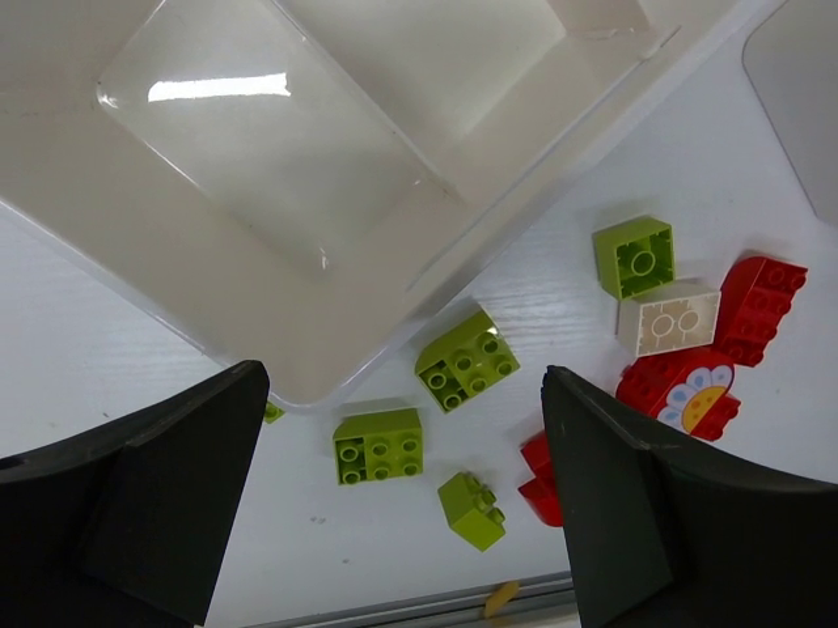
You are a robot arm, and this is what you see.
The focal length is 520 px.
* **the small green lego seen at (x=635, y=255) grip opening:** 3.6 cm
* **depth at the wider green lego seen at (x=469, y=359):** 25.7 cm
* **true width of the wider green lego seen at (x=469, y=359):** 4.5 cm
